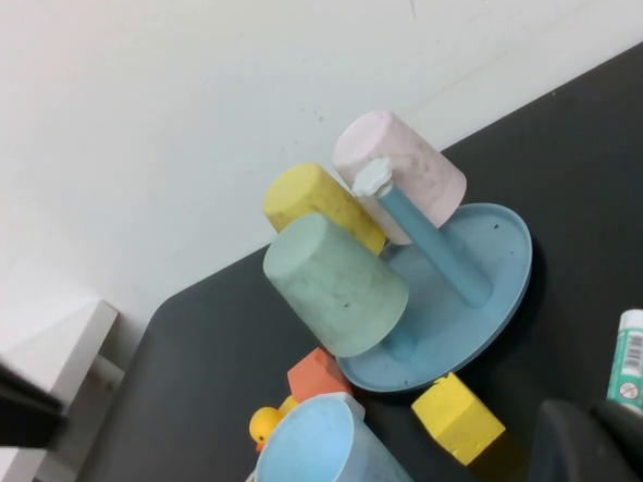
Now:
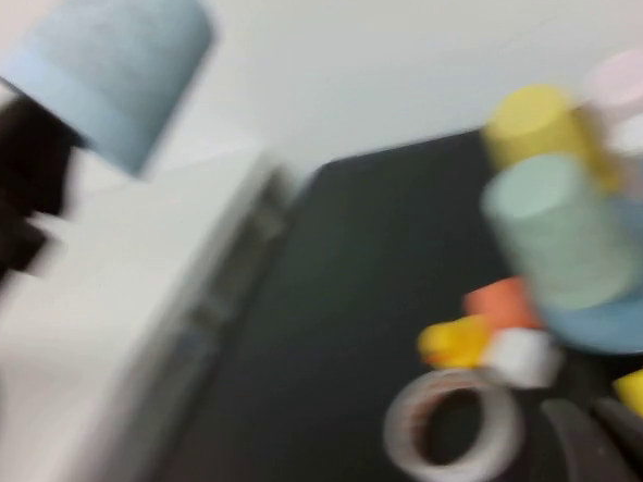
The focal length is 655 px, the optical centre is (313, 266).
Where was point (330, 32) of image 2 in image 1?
[128, 175]
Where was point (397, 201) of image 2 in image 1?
[224, 315]
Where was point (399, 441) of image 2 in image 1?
out of view
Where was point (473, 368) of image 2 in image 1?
hidden
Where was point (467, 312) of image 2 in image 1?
[290, 390]
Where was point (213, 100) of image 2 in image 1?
[36, 266]
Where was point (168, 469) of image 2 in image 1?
out of view
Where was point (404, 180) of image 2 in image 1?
[228, 295]
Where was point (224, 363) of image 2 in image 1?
out of view
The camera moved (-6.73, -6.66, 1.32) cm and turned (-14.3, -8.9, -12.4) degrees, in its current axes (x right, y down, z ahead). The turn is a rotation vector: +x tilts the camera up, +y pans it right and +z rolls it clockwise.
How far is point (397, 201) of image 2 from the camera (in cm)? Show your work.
Same point in image 1: (224, 315)
Lens distortion: small
With the camera's turn undone = (224, 315) rotated by (14.3, 8.9, 12.4) degrees = (335, 142)
Shift in x = 335 − 397 = -62 px
Pixels from centre = 335 − 313 = 22 px
Depth = (focal length × move right − pixels from centre × move ahead) / shift = (655 × (-6.73) − 22 × 1.32) / (-62) = (-4408.15 − 29.04) / (-62) = -4437.19 / (-62) = 71.6 cm
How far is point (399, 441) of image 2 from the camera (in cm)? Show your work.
Same point in image 1: out of view, so can't triangulate
Depth ≈ 49.7 cm
